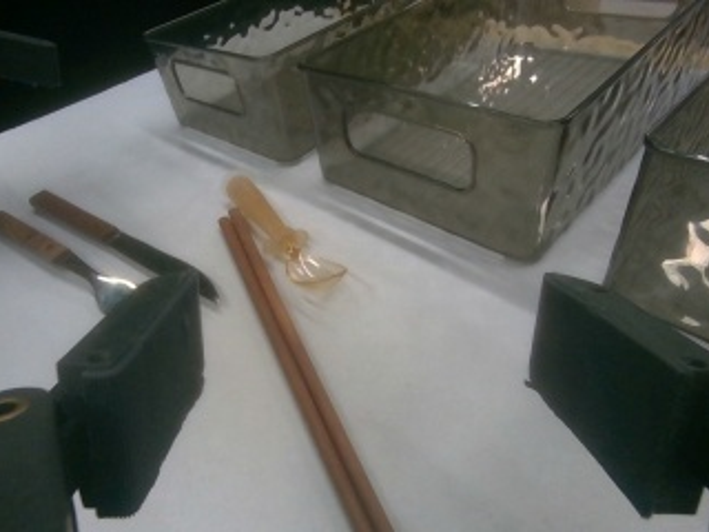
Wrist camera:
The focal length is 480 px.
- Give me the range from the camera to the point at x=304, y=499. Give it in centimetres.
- Maybe 17.1 cm.
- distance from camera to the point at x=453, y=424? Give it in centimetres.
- 18.6 cm, roughly.
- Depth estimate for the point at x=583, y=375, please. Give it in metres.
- About 0.077 m from the camera.
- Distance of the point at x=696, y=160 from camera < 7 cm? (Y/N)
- N
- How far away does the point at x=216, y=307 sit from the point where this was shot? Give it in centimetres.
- About 24.6 cm from the camera.
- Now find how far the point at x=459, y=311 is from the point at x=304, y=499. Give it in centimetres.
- Around 10.7 cm.
